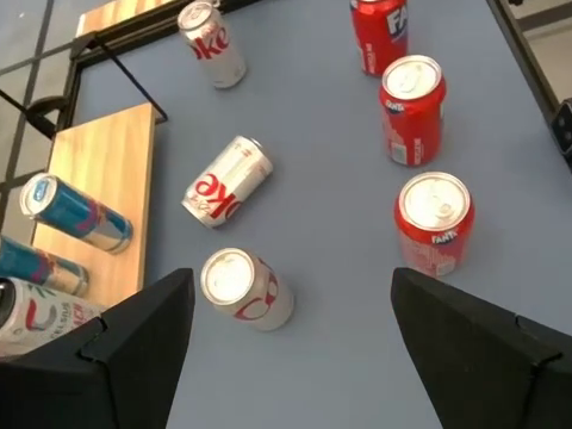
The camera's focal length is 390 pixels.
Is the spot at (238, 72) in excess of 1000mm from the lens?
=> No
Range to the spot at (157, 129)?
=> Roughly 628mm from the viewpoint.
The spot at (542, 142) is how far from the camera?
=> Roughly 440mm.
